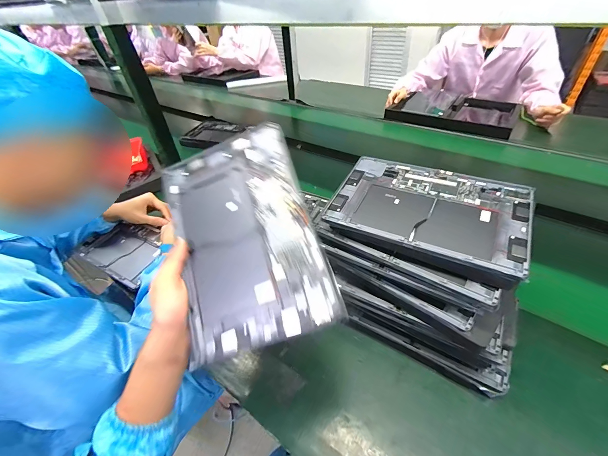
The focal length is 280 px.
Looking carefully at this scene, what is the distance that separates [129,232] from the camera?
0.728 m

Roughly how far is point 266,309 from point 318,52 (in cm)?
265.4

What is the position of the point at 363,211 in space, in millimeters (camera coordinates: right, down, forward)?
(87, -24, 421)

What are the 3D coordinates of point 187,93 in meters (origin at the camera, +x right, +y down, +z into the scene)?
(-0.792, -0.914, 1.936)

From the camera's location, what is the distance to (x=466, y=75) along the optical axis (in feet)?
4.143

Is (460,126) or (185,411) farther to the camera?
(460,126)

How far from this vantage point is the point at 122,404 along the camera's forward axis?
1.045ft

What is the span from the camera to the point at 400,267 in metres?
0.376

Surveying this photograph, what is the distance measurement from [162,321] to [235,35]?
2.027 m

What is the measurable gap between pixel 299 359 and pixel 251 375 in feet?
0.276

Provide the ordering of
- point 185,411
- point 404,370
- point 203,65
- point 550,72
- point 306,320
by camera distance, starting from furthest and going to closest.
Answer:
point 203,65, point 550,72, point 185,411, point 404,370, point 306,320

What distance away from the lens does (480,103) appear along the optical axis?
1136 mm

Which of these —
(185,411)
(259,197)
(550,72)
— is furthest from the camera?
(550,72)

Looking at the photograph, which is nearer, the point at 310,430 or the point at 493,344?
the point at 493,344

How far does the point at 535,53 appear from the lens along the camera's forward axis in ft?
3.568

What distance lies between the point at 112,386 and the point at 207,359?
0.192m

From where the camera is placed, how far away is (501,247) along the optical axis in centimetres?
34.3

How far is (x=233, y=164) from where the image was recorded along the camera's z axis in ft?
1.247

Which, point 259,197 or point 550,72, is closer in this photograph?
point 259,197

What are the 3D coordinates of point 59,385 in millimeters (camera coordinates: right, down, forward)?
(-300, 193, 349)

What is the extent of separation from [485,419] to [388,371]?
0.134 metres

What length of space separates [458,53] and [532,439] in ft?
4.651

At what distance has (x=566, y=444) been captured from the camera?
0.359 meters
